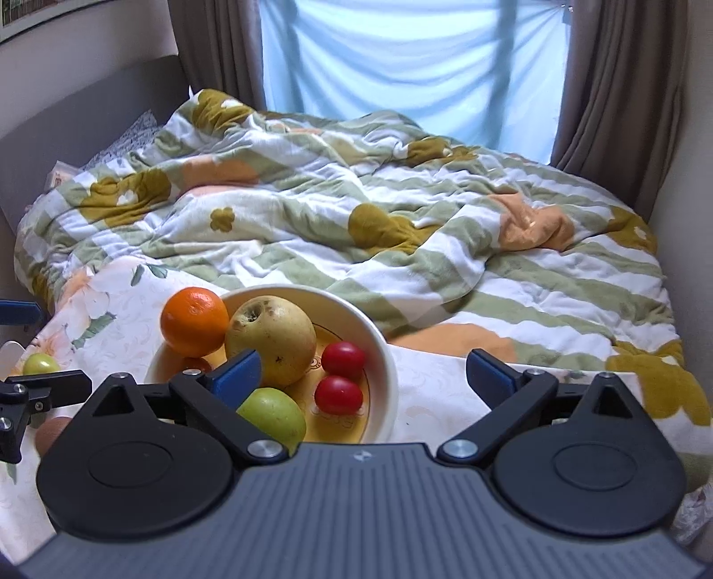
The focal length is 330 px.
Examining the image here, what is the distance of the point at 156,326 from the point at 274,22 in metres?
1.493

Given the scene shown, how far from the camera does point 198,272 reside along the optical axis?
24.81 inches

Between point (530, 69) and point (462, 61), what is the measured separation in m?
0.271

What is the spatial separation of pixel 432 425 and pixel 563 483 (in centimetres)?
20.6

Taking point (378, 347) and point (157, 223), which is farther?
point (157, 223)

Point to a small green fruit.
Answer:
(40, 364)

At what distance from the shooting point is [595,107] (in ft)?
2.627

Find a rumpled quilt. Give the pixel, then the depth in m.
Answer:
(357, 232), 0.655 m

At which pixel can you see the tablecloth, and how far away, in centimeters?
(129, 307), 31.6 centimeters

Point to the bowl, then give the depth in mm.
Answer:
(387, 356), 237 mm

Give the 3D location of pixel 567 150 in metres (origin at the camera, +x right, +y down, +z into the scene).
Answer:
(0.772, -0.462, 1.008)

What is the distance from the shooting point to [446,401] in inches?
9.64

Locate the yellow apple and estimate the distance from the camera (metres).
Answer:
(270,341), 0.218 metres

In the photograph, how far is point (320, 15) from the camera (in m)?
1.098

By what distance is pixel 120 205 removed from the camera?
2.606 ft

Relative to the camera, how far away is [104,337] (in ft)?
0.931

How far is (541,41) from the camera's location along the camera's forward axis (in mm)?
871

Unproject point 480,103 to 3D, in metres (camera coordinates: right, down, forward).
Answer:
(0.479, -0.679, 1.142)

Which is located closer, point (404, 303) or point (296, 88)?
point (404, 303)

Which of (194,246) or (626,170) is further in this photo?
(626,170)

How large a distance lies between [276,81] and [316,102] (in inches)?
8.95

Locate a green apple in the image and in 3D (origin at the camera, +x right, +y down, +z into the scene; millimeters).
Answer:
(272, 417), at (-53, 87, 184)

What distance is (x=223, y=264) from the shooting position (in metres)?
0.648
